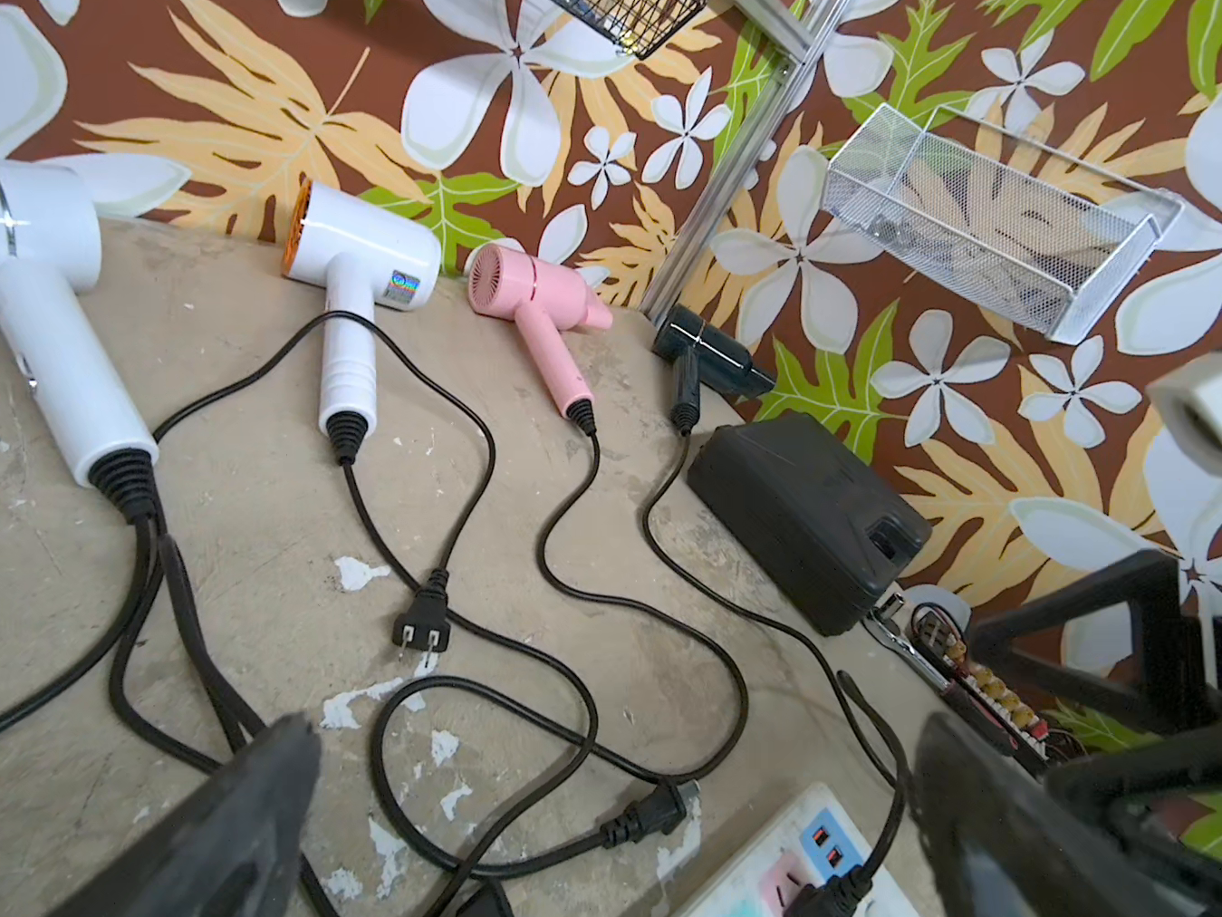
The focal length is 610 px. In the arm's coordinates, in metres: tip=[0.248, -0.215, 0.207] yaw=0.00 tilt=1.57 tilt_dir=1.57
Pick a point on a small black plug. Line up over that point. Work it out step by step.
Small black plug: pixel (820, 910)
Where the gripper would land: below the image
Error right in the image ≈ 0.189 m
Error up in the image ≈ 0.087 m
Image right, in the arm's axes = (cos(yaw), sin(yaw)) = (cos(0.00), sin(0.00)) = (1.000, 0.000)
Image up, in the arm's axes = (-sin(yaw), cos(yaw)) = (0.000, 1.000)
Move = error right · image right + error up · image up = 0.189 · (1.000, 0.000) + 0.087 · (0.000, 1.000) = (0.189, 0.087) m
Goal = tip + move = (0.248, -0.215) + (0.189, 0.087) = (0.437, -0.128) m
Distance to move = √(0.189² + 0.087²) = 0.208 m
Lined up before moving (within 0.02 m)? 0.208 ≥ 0.02, so no
